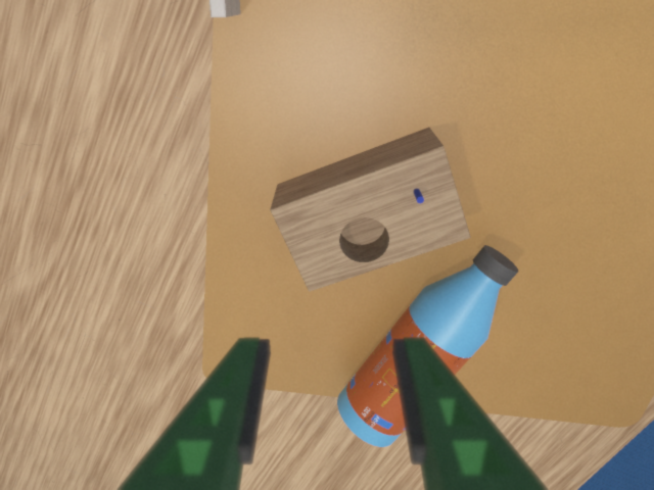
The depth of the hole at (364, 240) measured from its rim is 28 millimetres.
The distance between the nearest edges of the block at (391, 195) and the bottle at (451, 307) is 25 millimetres.
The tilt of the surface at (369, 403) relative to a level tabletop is 40 deg.
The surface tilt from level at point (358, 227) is 0 deg.
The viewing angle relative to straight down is 26 deg.
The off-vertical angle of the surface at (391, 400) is 72 deg.
